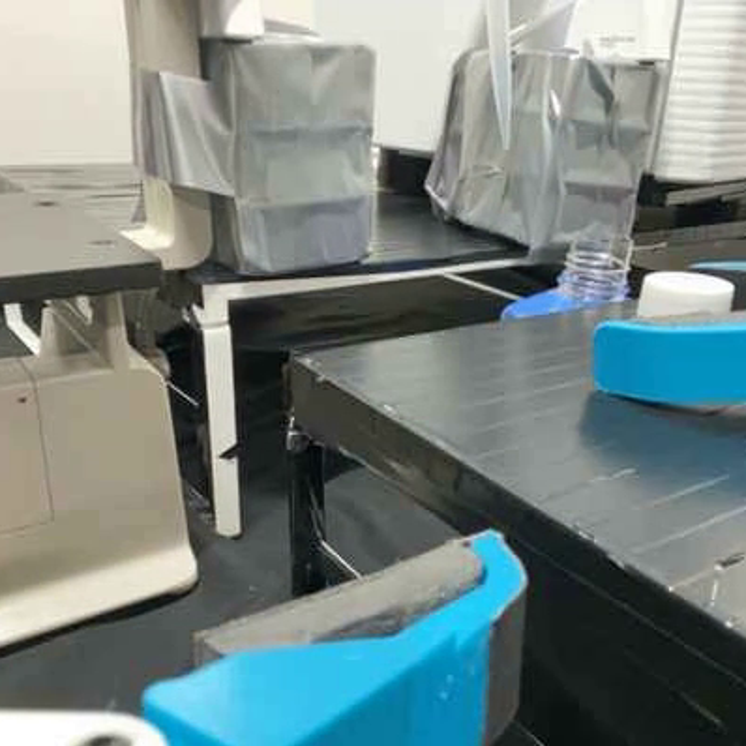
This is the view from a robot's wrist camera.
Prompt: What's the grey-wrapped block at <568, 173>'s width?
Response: 139 mm.

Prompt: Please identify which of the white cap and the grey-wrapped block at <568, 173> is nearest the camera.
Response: The white cap.

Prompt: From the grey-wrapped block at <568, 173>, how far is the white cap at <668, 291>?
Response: 184 mm.

